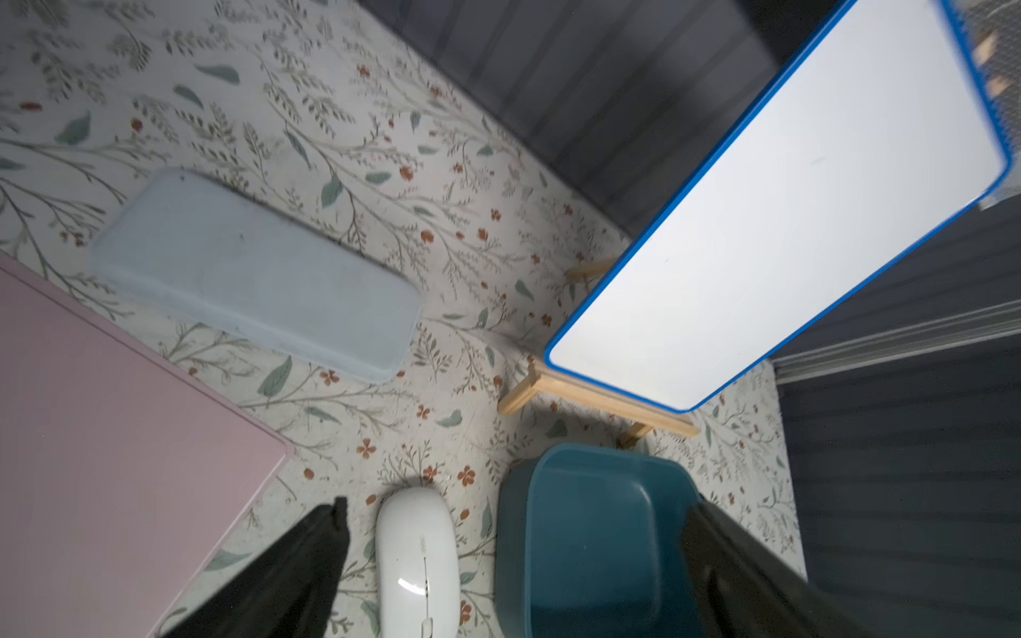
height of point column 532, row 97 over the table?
~4.2 cm

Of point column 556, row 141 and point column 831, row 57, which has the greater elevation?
point column 831, row 57

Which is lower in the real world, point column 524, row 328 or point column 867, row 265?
point column 524, row 328

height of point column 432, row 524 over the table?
~2.9 cm

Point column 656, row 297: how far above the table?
~17.4 cm

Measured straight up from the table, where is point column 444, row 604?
~2.9 cm

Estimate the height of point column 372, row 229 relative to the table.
~0.0 cm

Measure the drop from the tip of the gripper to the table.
~22.9 cm

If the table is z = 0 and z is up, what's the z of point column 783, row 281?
~23.0 cm

